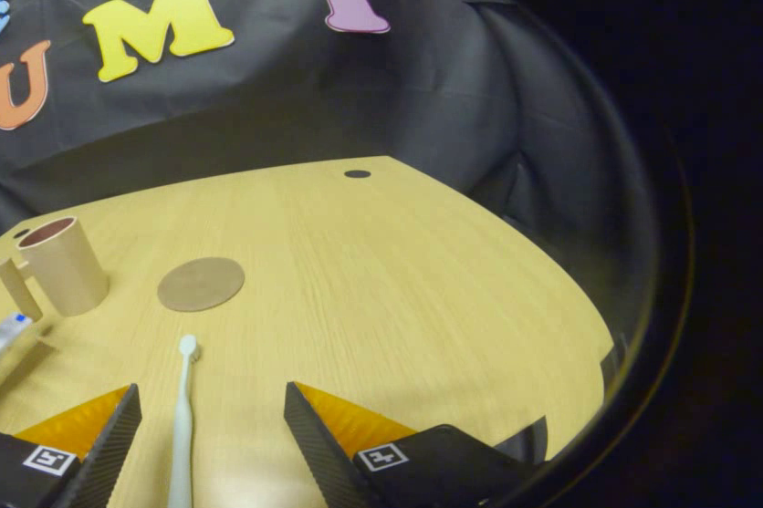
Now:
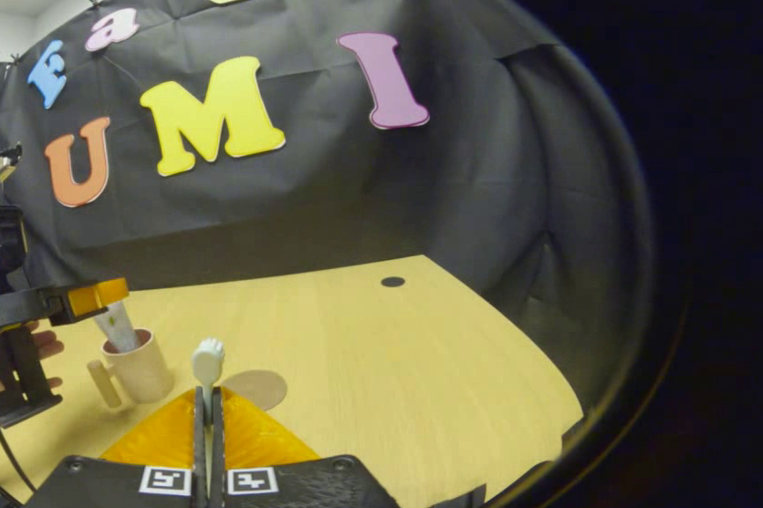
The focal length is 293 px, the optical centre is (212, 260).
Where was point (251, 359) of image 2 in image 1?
[201, 249]
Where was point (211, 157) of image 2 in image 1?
[155, 58]
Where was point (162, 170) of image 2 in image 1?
[102, 76]
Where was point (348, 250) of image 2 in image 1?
[305, 148]
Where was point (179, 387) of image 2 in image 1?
[117, 290]
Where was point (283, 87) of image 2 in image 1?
out of view
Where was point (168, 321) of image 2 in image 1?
[110, 226]
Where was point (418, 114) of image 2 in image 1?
[378, 24]
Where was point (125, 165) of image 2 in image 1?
[65, 79]
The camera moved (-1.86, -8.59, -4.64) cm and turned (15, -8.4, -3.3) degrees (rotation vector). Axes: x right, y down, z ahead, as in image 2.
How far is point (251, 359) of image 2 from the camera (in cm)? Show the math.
In image 1: (201, 249)
Lens distortion: too large to triangulate
Depth by eye ≈ 39.9 cm
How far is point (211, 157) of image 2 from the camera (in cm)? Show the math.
In image 1: (155, 58)
Lens distortion: too large to triangulate
Depth by eye ≈ 69.3 cm
